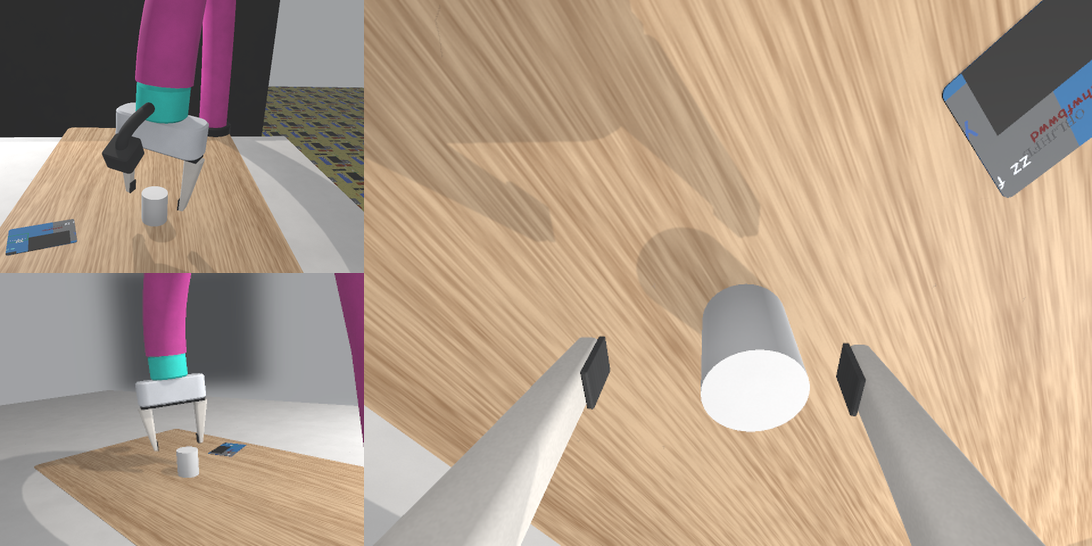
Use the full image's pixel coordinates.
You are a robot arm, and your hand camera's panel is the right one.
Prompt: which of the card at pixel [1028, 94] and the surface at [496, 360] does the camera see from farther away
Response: The surface at [496, 360].

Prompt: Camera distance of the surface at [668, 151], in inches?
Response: Roughly 5.2in.

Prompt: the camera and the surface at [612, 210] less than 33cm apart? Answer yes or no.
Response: Yes.

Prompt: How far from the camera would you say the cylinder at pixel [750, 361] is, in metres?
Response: Roughly 0.120m.

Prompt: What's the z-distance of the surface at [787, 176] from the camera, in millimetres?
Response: Roughly 137mm.

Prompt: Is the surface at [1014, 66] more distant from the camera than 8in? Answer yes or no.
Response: No.

